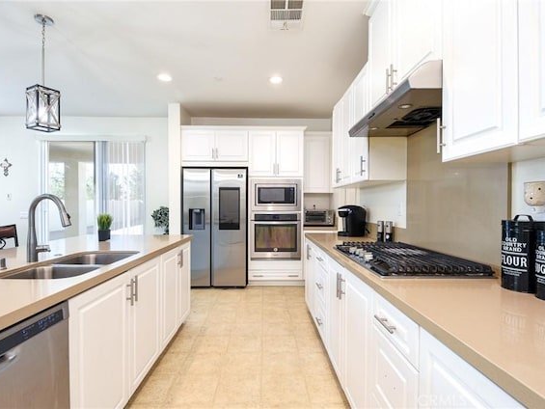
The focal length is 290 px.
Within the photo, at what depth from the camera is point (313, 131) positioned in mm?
4888

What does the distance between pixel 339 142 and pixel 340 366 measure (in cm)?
203

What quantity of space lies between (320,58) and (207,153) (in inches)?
81.6

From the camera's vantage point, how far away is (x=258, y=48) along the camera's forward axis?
105 inches

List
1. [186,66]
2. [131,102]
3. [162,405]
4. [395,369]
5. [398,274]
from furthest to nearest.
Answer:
[131,102] > [186,66] > [162,405] > [398,274] > [395,369]

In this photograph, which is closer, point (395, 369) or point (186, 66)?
point (395, 369)

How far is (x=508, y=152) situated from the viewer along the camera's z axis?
1061mm

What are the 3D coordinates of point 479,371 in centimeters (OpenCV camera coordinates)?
(45, 36, 64)

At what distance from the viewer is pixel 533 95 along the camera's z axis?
2.72ft

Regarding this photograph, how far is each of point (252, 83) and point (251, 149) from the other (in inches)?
40.0

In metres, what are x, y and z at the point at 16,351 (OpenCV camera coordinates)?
(-0.79, 0.45, 0.89)

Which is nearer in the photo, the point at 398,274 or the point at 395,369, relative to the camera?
the point at 395,369

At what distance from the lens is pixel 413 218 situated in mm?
2158

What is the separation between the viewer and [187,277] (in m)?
2.82

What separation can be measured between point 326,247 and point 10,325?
5.97ft

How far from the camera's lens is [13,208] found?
4.88 m

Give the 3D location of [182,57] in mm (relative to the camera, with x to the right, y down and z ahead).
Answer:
(-868, -1422, 2824)

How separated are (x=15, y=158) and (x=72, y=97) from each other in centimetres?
195

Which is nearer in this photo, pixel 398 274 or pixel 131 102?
pixel 398 274

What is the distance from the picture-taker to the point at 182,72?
3.16 m

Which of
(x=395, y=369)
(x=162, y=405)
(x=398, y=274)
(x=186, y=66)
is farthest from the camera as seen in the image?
(x=186, y=66)

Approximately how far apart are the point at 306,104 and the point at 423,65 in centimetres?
310

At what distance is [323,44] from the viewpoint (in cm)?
259
